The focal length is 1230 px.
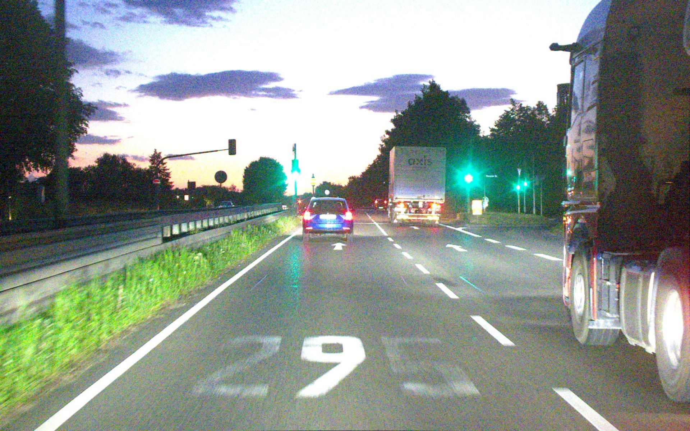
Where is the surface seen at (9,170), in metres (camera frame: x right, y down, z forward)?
(-16.82, -2.06, 62.11)

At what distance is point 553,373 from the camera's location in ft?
35.4

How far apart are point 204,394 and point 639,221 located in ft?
14.8

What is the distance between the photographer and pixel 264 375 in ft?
34.7

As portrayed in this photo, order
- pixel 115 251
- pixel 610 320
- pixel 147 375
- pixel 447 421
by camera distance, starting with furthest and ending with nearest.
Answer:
pixel 115 251, pixel 610 320, pixel 147 375, pixel 447 421

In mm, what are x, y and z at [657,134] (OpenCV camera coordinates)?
(2845, -687, 11147)

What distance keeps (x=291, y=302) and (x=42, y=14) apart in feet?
144

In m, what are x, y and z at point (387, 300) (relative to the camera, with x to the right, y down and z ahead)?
(0.67, 1.31, 18.12)

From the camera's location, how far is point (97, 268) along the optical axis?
14.4m

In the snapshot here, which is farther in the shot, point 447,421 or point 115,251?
point 115,251

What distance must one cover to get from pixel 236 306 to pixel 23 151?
158 feet

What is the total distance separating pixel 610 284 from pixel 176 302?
6.94m

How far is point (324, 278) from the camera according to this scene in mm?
22930

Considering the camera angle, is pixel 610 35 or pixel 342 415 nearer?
pixel 342 415

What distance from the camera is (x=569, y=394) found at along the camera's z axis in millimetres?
9657

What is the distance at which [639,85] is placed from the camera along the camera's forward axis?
11220 mm

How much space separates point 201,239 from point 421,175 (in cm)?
3661

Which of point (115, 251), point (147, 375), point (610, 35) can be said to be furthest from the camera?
point (115, 251)

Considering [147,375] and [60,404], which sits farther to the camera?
[147,375]

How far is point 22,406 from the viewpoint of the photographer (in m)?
8.65

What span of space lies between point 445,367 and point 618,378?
5.08ft

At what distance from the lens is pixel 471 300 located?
718 inches

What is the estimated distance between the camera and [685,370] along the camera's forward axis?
30.8 feet
